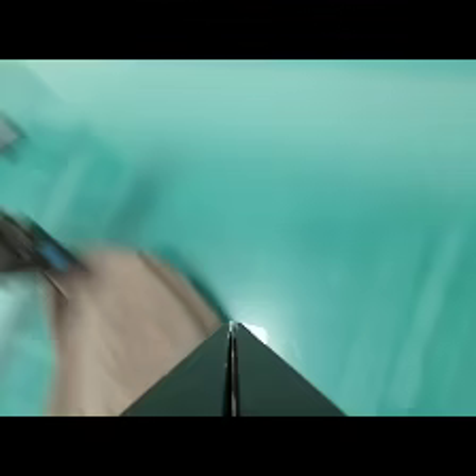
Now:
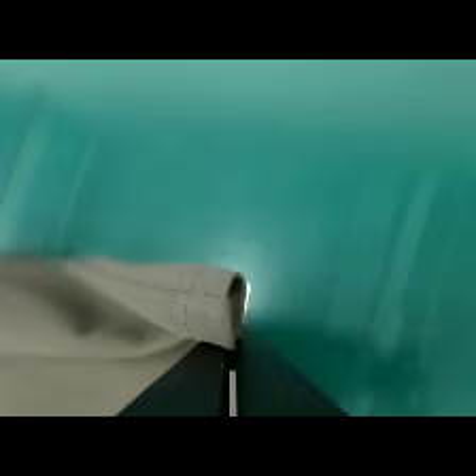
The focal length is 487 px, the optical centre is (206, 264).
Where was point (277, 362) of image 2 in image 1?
on the gripper
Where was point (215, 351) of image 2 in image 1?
on the gripper
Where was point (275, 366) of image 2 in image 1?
on the gripper
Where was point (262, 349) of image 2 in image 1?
on the gripper
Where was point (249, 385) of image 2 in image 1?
on the gripper
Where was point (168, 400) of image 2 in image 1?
on the gripper
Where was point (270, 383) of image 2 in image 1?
on the gripper
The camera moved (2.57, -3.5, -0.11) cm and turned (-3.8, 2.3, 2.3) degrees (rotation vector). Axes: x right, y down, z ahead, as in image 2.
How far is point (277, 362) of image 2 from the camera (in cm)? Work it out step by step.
In image 1: it moves with the camera, so can't triangulate
Estimated depth ≈ 13.5 cm
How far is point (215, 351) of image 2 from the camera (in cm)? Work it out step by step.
In image 1: it moves with the camera, so can't triangulate
Estimated depth ≈ 14.0 cm
